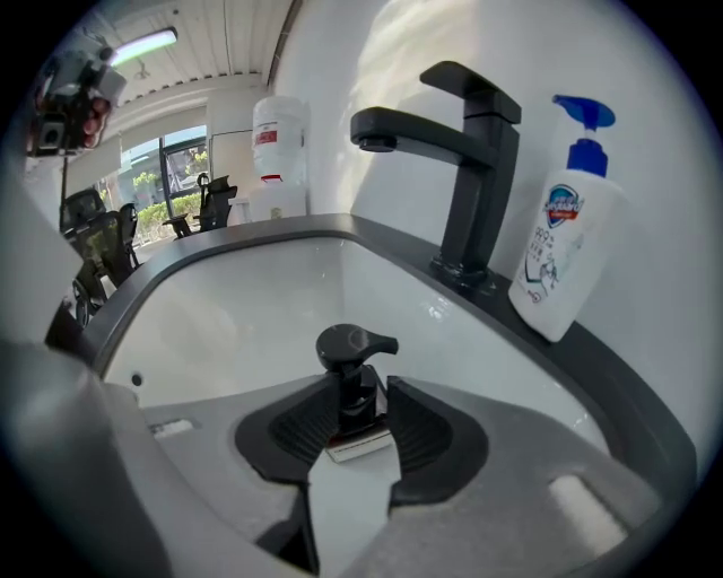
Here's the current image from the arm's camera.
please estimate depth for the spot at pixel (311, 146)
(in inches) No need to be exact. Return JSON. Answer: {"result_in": 25}
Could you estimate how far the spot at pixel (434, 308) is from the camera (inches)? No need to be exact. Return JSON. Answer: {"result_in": 6}
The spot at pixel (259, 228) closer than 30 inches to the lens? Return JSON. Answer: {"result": true}
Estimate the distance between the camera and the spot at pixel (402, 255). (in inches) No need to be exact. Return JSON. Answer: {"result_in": 8}
